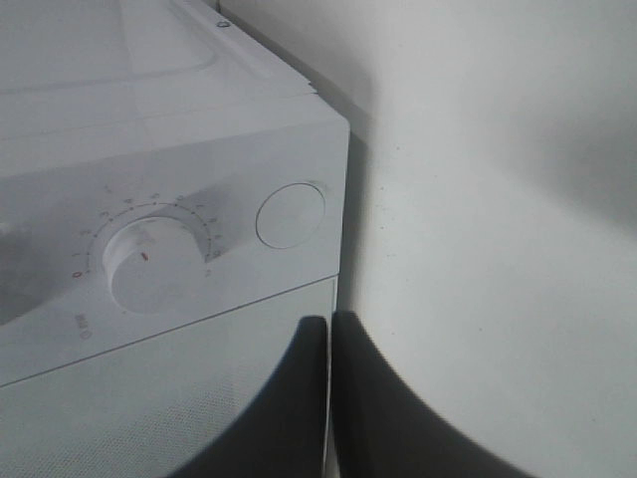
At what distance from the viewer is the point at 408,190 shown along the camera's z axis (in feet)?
0.73

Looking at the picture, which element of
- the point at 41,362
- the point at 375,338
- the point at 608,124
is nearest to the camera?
the point at 608,124

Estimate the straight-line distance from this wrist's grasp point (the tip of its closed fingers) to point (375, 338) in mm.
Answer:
164

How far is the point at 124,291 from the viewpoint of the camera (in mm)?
192

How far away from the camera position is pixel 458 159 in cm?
18.9

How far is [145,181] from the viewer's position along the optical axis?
19.0 centimetres

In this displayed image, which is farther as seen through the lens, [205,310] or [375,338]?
[375,338]

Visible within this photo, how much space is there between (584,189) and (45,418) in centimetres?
23.7

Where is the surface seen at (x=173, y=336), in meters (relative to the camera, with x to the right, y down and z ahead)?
(-0.069, 0.054, 0.236)

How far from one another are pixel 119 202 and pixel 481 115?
0.448 ft

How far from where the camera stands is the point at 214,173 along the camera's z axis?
0.20 metres

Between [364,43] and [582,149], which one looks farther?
[364,43]

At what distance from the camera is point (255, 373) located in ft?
0.91

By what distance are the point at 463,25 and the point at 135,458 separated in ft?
0.86

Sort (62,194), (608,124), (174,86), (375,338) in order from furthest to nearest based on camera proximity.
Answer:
(375,338) → (174,86) → (62,194) → (608,124)

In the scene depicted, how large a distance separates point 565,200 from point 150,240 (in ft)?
0.47

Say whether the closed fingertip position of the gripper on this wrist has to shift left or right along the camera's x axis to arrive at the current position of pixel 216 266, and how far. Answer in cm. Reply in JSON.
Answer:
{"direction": "left", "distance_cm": 5.2}

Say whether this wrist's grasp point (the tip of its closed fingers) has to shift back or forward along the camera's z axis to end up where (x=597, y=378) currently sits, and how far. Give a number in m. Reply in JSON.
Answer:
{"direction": "forward", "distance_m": 0.036}

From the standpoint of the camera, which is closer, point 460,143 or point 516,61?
point 516,61

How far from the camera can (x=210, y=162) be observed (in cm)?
19.9

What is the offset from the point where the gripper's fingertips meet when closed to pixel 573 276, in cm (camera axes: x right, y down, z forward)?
(7.3, -2.2, 3.7)

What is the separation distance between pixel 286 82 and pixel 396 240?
9.7 centimetres

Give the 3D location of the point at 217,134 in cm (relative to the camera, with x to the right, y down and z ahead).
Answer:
(-4.1, -3.4, 19.8)

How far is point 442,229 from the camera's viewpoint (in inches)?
8.10

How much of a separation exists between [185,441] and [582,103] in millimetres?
256

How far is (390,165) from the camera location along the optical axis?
0.23 meters

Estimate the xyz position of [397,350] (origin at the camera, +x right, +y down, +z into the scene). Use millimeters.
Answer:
(40, 67, 257)
